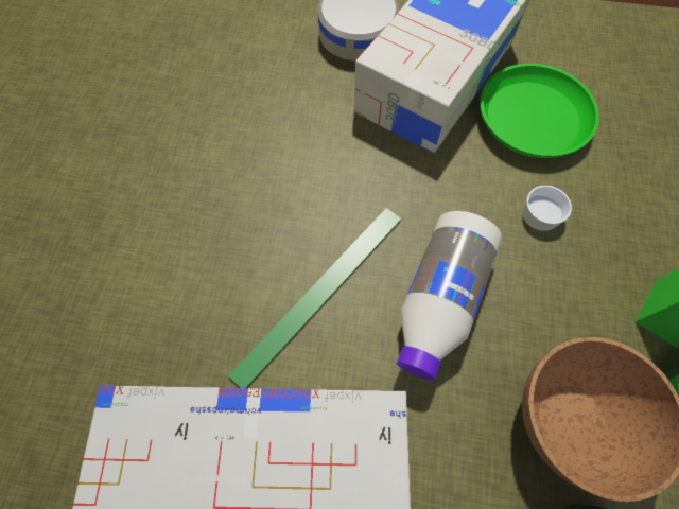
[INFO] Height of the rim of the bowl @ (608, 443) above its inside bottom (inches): 2.0 inches
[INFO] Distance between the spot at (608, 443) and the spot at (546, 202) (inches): 8.0 inches
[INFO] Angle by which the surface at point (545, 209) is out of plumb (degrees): 90 deg
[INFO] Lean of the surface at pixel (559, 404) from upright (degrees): 90 deg
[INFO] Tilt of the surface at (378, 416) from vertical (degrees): 90 deg
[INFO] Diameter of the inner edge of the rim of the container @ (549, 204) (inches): 1.4 inches
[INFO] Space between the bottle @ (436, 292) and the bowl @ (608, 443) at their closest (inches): 1.9 inches
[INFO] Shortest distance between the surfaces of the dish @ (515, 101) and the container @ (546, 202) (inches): 1.3 inches
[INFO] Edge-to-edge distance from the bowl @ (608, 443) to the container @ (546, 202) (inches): 4.4 inches
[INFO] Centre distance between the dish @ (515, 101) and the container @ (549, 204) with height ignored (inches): 4.3 inches
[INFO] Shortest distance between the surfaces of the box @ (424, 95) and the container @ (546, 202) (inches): 3.7 inches
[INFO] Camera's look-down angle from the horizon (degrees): 66 deg
